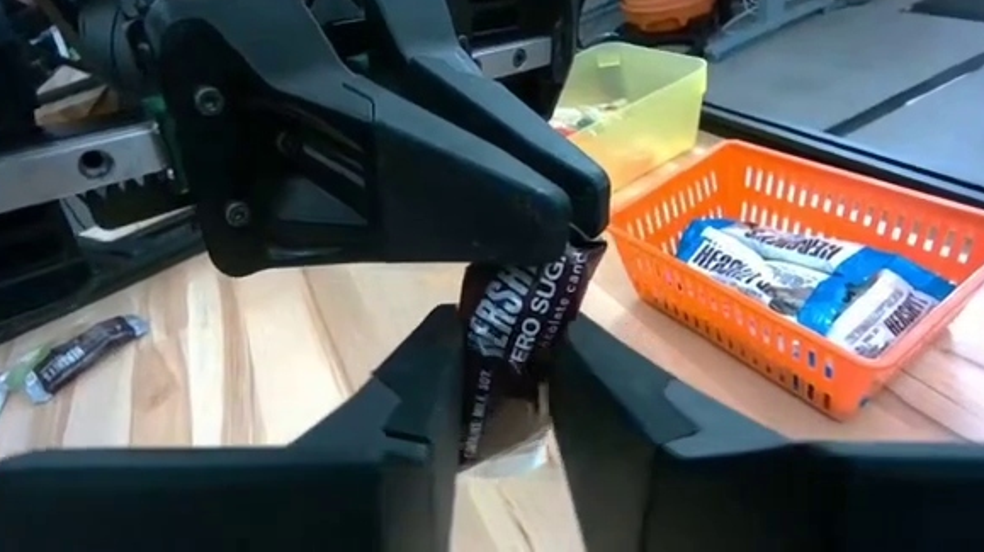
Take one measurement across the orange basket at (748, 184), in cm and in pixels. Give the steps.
Physical size: about 15.4 cm
Edge pixels: (683, 170), (940, 330)
Size in pixels = sqrt((940 - 683)^2 + (330 - 170)^2) = 303 px
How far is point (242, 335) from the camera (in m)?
0.41
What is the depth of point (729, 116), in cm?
44.1
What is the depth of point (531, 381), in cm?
9.9
